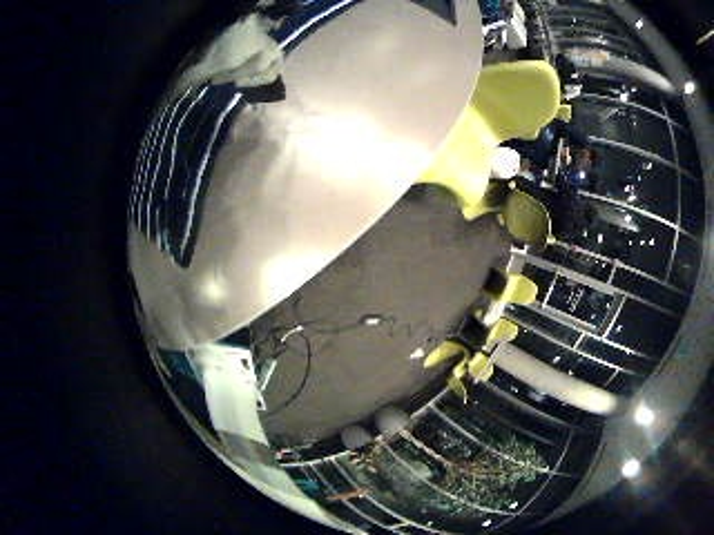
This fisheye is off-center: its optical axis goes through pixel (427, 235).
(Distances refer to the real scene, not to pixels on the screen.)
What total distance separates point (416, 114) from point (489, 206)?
1631mm

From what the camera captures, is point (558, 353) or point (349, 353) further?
point (558, 353)

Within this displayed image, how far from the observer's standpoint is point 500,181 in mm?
1600

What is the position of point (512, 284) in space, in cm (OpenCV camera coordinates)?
(130.7, 76.0, 239.6)

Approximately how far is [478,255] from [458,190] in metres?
1.536

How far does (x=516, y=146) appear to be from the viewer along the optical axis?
1708mm

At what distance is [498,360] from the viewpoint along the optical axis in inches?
107.74

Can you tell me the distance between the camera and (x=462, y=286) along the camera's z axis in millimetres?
2094

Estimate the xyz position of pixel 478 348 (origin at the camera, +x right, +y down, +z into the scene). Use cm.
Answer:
(76.6, 172.8, 219.3)

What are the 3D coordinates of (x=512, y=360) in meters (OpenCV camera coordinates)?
(1.649, 2.453, 2.595)

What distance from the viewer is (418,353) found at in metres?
1.796

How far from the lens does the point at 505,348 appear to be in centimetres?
285.3

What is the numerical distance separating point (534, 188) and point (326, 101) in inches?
58.10

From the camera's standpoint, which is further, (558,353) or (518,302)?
(558,353)

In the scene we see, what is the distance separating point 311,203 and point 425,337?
2.109 meters

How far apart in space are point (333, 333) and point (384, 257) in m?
0.659

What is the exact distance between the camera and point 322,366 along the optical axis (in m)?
0.935

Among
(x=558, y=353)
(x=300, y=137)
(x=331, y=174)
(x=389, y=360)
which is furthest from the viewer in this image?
(x=558, y=353)

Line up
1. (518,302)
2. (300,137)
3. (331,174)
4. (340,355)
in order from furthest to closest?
(518,302), (340,355), (331,174), (300,137)

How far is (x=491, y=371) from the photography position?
96.72 inches

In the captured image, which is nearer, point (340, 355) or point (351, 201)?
point (351, 201)

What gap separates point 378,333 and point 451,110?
153.2cm

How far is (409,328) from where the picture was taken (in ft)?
5.091
